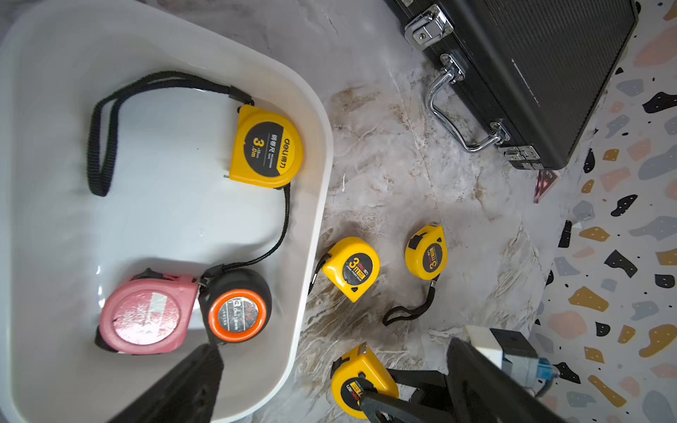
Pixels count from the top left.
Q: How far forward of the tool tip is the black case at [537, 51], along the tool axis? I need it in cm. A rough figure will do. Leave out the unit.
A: 22
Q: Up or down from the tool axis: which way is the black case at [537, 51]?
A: up
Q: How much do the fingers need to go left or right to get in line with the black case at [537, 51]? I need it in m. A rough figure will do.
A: right: 0.20
